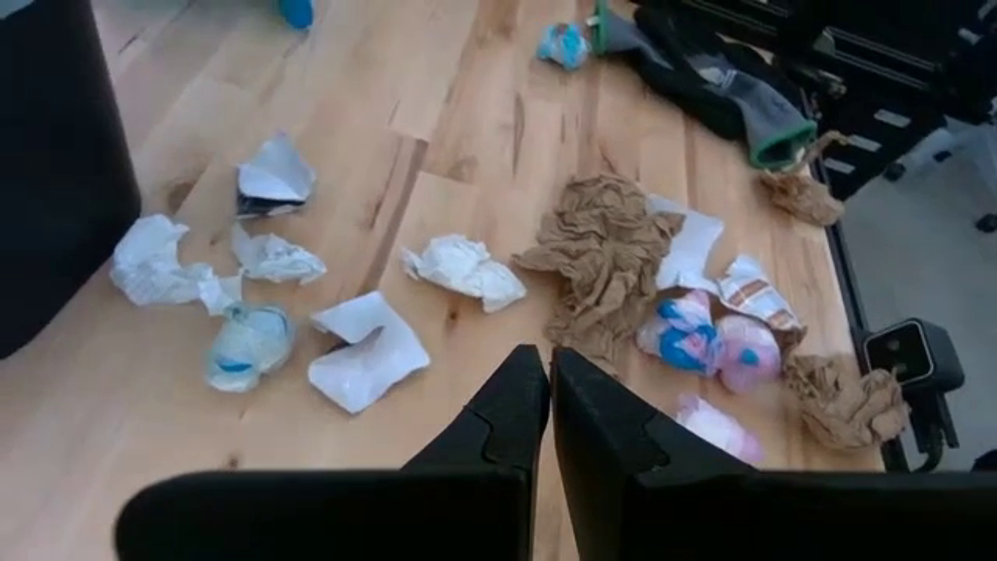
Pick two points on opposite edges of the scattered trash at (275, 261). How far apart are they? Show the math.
True size ≈ 5.7 cm
Endpoints: (233, 246), (318, 277)
Size in pixels = sqrt((318 - 233)^2 + (277 - 246)^2) = 90 px
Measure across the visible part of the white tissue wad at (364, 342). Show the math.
True size ≈ 6.1 cm
Endpoints: (310, 381), (401, 318)
Size in pixels = sqrt((401 - 310)^2 + (381 - 318)^2) = 111 px
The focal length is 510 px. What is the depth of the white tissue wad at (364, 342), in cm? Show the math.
Distance from the camera = focal length * true size / size in pixels = 510 * 6.1 / 111 = 28.0 cm
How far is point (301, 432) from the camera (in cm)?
26.5
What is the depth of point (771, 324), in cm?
33.8
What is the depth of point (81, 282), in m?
0.272
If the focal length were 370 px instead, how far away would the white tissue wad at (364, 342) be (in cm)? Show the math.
Distance from the camera = focal length * true size / size in pixels = 370 * 6.1 / 111 = 20.3 cm
